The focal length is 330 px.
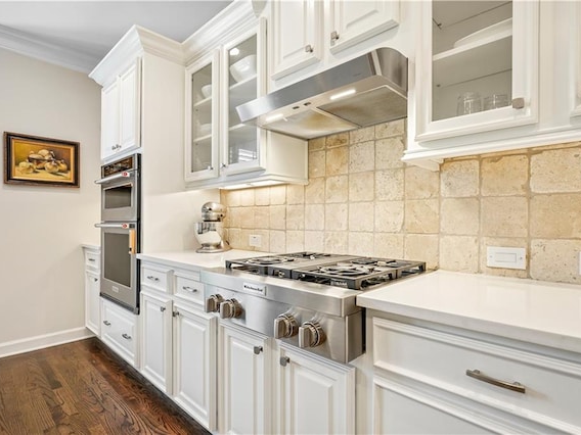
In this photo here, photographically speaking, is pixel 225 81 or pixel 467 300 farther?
pixel 225 81

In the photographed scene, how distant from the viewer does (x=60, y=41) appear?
2.96 m

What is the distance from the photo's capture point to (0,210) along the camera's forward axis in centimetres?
283

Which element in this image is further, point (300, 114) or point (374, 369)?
point (300, 114)

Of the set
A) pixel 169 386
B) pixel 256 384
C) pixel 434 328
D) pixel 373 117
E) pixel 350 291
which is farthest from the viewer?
pixel 169 386

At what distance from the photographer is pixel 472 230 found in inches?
54.5

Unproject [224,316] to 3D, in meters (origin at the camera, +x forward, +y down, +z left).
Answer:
(1.38, 0.42, 0.28)

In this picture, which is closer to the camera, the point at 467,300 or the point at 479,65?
the point at 467,300

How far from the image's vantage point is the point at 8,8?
2.50m

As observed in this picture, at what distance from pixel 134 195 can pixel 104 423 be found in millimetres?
1401

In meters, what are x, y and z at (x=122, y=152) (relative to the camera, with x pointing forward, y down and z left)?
(2.53, -0.50, 1.30)

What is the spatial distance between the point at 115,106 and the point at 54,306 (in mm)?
1983

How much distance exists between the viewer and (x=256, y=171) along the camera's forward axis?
1.91 m

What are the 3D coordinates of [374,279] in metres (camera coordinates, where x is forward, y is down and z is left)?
(1.17, 0.22, -0.30)

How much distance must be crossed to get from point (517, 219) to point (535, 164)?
8.4 inches

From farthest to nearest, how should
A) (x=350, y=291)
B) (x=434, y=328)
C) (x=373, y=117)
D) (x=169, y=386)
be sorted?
1. (x=169, y=386)
2. (x=373, y=117)
3. (x=350, y=291)
4. (x=434, y=328)

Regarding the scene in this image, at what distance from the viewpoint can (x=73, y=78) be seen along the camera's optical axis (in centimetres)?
326

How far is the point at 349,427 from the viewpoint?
3.43 feet

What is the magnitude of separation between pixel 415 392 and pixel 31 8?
3503 mm

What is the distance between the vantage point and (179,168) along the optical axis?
245 cm

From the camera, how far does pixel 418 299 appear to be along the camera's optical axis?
0.96 m

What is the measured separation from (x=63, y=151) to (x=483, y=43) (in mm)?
3503

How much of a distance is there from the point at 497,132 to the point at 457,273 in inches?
24.8
